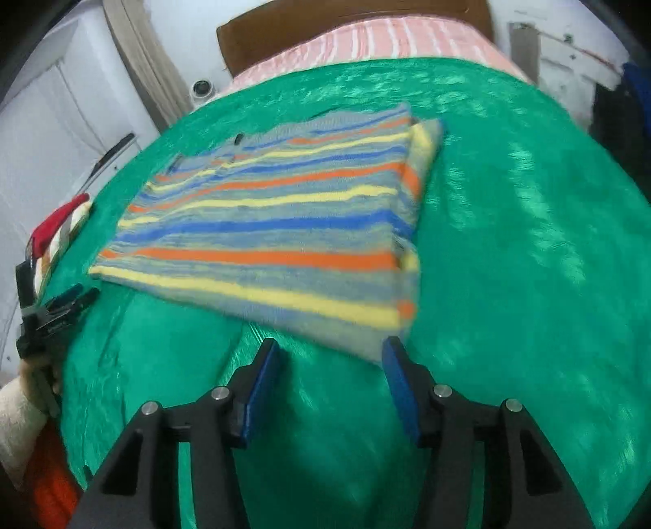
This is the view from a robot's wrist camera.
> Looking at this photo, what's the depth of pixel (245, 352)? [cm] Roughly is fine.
13 cm.
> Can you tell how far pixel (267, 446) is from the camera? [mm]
99 mm.
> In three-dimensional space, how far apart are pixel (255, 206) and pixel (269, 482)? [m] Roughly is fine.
0.19 m.
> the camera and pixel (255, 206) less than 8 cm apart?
No.
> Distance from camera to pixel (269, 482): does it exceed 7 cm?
Yes.
